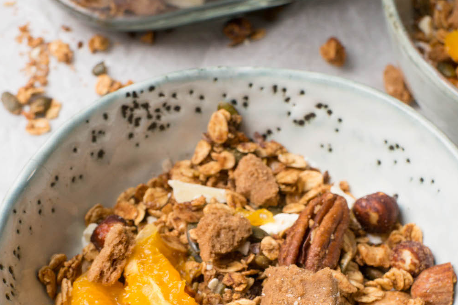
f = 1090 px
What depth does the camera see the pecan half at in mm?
320 mm
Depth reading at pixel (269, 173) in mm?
341 mm
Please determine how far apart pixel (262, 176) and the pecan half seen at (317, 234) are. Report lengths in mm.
31 mm
